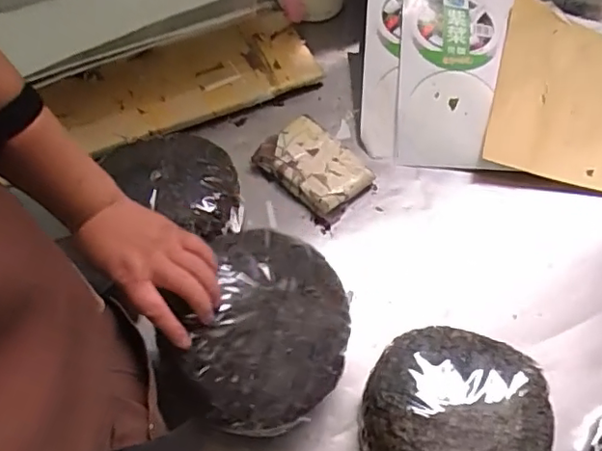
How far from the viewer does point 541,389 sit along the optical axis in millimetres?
584

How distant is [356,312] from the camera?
28.49 inches

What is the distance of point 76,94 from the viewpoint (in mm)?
855

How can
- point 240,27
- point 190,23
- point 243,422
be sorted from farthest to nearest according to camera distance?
point 240,27 > point 190,23 > point 243,422

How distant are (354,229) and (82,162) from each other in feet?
1.274

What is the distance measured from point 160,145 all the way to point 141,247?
0.843 feet

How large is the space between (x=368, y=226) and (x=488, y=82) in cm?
27.2

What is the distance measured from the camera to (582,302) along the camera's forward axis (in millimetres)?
724

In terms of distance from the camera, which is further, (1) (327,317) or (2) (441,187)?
(2) (441,187)

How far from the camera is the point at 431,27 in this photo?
84.7 centimetres

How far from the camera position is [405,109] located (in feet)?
2.774

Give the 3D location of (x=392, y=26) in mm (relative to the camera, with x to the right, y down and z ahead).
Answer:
(133, -290, 842)

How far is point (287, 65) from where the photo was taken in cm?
90.5

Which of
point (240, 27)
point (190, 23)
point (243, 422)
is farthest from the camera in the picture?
point (240, 27)

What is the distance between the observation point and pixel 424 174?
0.826 metres

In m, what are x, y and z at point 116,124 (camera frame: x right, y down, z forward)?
(-0.261, -0.143, 0.839)

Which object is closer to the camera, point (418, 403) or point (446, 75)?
point (418, 403)

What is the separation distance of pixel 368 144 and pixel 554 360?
0.391m

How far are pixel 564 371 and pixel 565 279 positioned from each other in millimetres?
123

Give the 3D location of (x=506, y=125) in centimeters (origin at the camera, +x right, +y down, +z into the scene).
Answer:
(29.4, -14.2, 81.7)

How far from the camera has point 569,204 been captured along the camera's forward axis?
0.795 metres

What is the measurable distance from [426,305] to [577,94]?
40.5cm

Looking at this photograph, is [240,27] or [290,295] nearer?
[290,295]
